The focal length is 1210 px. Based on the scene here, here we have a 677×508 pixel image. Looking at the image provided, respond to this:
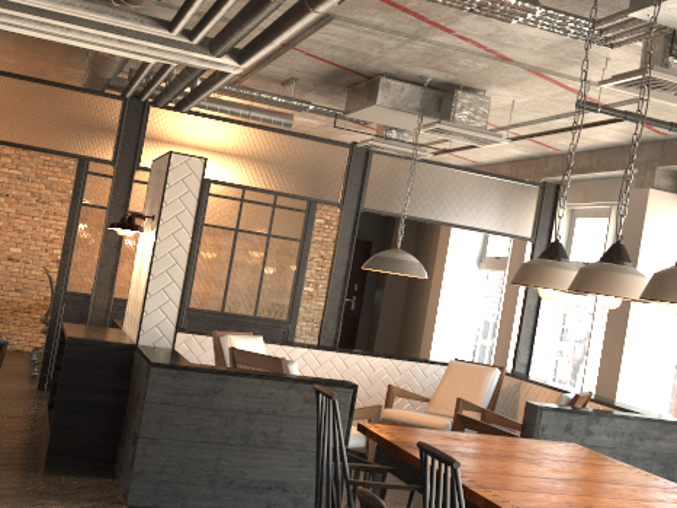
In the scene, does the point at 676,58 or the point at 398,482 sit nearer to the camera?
the point at 676,58

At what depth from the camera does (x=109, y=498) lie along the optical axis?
7.61 metres

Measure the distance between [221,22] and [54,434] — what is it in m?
3.00

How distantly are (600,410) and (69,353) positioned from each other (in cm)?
344

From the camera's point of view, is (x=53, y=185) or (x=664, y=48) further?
(x=53, y=185)

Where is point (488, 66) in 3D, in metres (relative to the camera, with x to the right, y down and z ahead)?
(1.04, -1.33, 8.64)

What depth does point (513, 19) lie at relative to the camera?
610 cm

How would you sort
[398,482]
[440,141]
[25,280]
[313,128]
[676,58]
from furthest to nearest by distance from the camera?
[25,280], [313,128], [440,141], [398,482], [676,58]

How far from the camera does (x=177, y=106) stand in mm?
11625

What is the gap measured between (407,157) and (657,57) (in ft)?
19.6

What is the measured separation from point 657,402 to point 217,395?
4633 millimetres

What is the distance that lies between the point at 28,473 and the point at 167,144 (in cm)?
421

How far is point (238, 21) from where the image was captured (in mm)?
6873

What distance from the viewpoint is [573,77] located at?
8392 millimetres

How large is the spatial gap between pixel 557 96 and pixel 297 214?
4.25 meters

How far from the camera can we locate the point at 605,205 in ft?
40.4

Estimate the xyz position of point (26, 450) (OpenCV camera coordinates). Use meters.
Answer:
(-1.97, 1.32, 8.97)

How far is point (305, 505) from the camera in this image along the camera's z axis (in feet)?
25.1

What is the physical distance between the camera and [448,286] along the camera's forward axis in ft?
52.2

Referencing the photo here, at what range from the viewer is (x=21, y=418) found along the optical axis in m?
10.4

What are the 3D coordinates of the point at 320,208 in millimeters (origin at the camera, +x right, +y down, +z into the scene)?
(-182, -602, 16785)

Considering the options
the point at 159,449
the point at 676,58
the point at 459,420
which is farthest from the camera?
the point at 459,420
